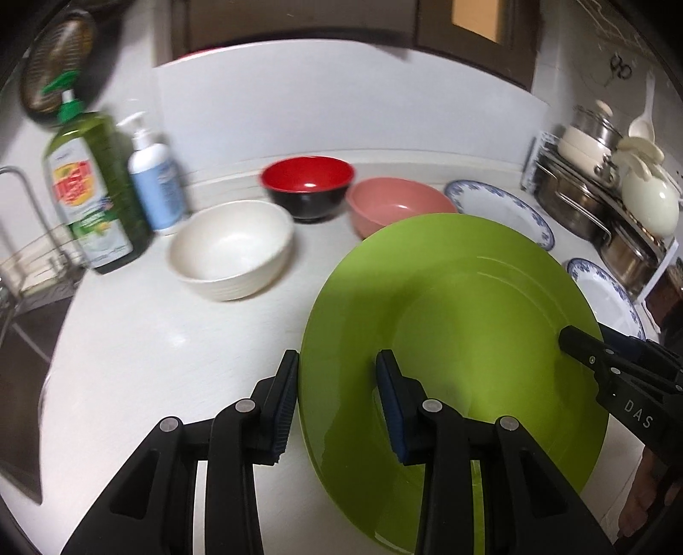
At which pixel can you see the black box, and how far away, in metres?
Not in view
How much more distant from the viewpoint is the cream bowl at (232, 248) than the spot at pixel (247, 425)? I need it in metres. Leave out the unit.
0.207
Point to the pink bowl, then give the depth in metres.
(397, 205), 0.326 metres
Find a big green plate. Give the pixel, then the depth in metres.
(461, 316), 0.152 metres
Which object lies further away from the lens, the spot at pixel (475, 170) or the spot at pixel (244, 283)?
spot at pixel (475, 170)
